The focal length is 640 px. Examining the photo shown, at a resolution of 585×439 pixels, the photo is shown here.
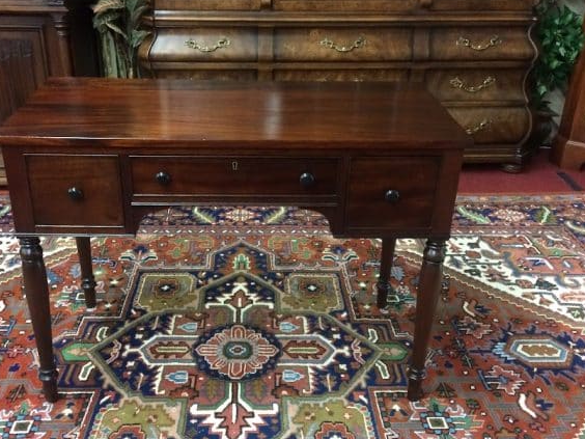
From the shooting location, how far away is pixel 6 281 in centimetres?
252

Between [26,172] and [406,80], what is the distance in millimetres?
2356

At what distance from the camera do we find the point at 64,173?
1.64 metres

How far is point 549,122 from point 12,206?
331 centimetres

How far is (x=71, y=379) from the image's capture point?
202cm

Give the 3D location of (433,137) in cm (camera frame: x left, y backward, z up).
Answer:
(-36, -168, 21)

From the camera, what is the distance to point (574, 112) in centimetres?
375

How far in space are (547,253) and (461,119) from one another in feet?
3.22

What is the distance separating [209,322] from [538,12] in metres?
2.68

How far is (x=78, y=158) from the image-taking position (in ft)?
5.33

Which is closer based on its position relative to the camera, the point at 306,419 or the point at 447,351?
the point at 306,419

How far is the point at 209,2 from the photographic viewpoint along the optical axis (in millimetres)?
3306

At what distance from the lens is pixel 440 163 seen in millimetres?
1701

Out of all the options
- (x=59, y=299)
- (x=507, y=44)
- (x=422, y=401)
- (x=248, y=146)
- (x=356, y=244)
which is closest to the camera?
(x=248, y=146)

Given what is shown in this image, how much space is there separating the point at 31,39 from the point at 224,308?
1773 millimetres

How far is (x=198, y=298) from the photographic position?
247cm

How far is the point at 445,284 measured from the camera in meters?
2.61

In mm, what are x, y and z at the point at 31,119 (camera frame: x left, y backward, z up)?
(706, -1703, 269)

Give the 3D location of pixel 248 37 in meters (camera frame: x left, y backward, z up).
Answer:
(0.23, -3.35, 0.94)

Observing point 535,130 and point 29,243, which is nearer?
point 29,243

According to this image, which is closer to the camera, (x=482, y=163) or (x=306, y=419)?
(x=306, y=419)

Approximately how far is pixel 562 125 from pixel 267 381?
269 centimetres

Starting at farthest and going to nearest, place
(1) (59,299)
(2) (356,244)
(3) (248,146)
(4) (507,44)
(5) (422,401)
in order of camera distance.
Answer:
1. (4) (507,44)
2. (2) (356,244)
3. (1) (59,299)
4. (5) (422,401)
5. (3) (248,146)
